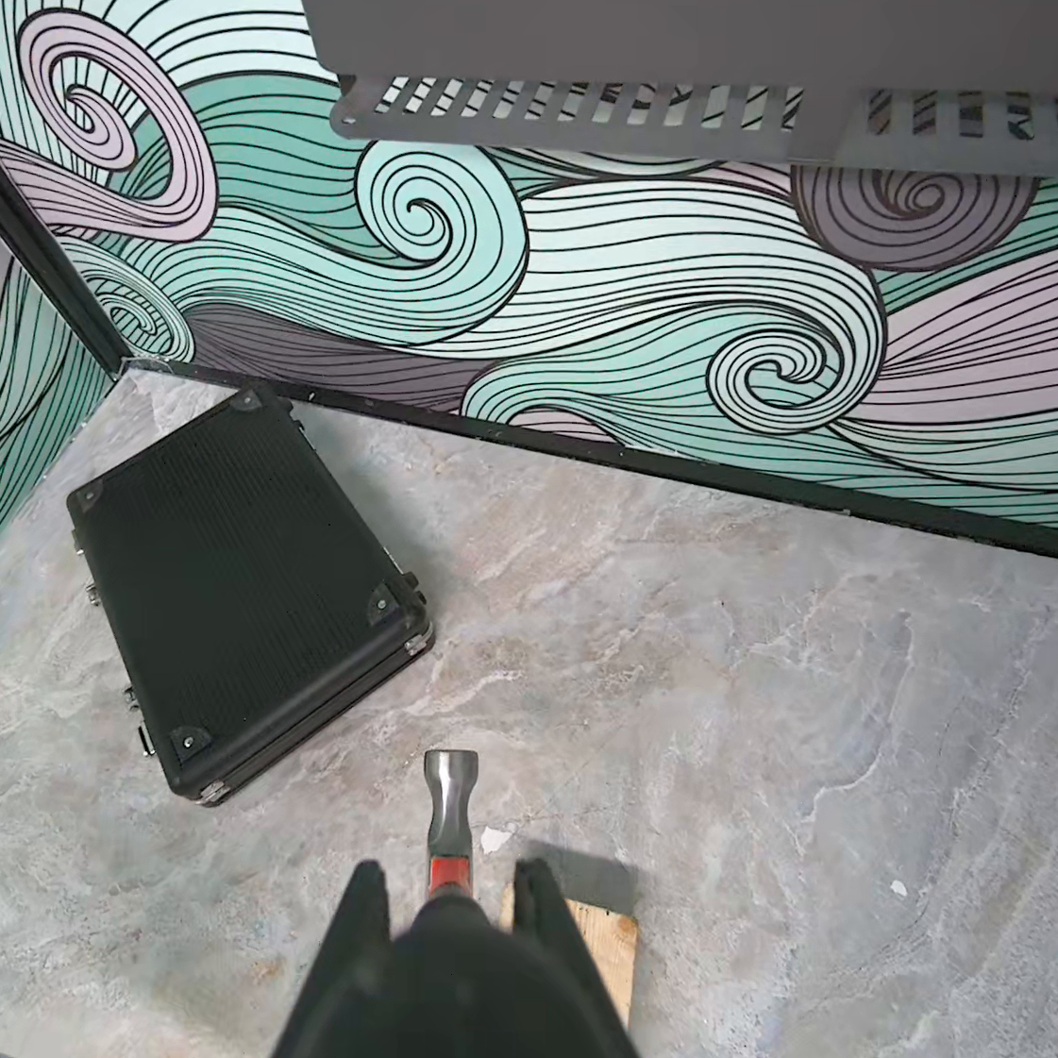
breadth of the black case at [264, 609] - 0.206 meters
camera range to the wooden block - 0.366 meters
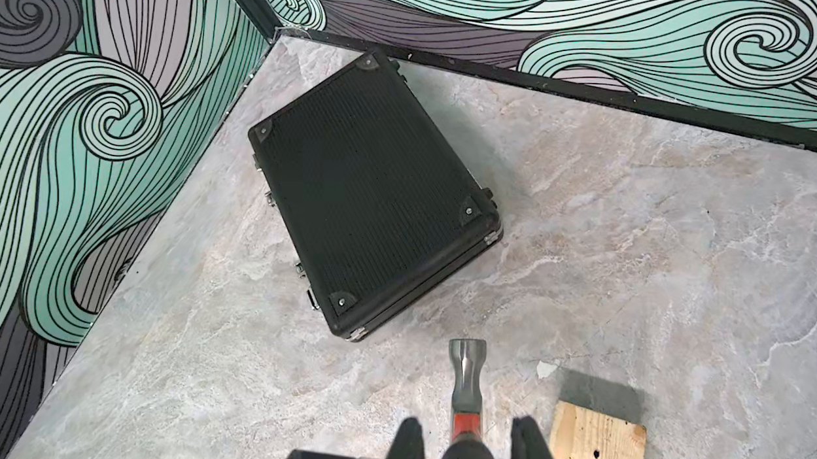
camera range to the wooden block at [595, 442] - 0.379 meters
